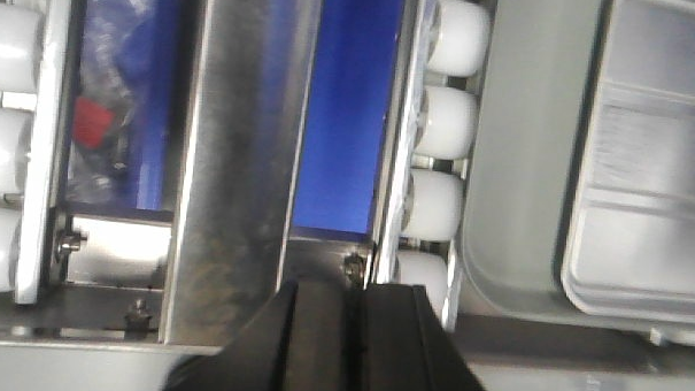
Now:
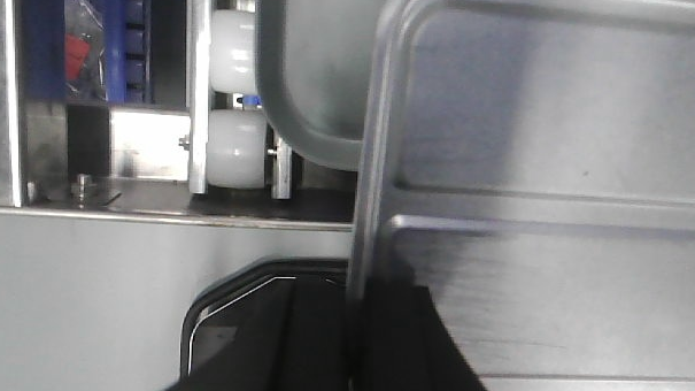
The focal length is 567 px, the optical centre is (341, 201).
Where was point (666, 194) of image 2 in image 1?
[669, 121]
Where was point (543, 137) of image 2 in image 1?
[612, 85]
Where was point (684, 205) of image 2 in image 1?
[677, 127]
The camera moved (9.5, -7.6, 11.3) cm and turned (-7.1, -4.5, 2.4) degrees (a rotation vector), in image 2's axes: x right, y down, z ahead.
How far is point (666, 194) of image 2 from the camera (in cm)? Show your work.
Same point in image 1: (669, 121)
Lens distortion: small
Without the rotation = (669, 121) rotated by (7.1, 4.5, -2.4) degrees = (736, 26)
Shift in y = 26 - 194 = -168 px
Pixels from centre = 26 - 201 = -175 px
Depth = (focal length * move down - pixels from centre * move ahead) / shift = (567 * (-7.6) - (-175) * 11.3) / (-168) = (-4309.2 - (-1977.5)) / (-168) = -2331.7 / (-168) = 13.9 cm
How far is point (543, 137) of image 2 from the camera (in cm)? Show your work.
Same point in image 1: (612, 85)
Lens distortion: small
Without the rotation = (612, 85) rotated by (7.1, 4.5, -2.4) degrees = (673, -11)
Shift in y = -11 - 137 = -148 px
Pixels from centre = -11 - 201 = -212 px
Depth = (focal length * move down - pixels from centre * move ahead) / shift = (567 * (-7.6) - (-212) * 11.3) / (-148) = (-4309.2 - (-2395.6)) / (-148) = -1913.6 / (-148) = 12.9 cm
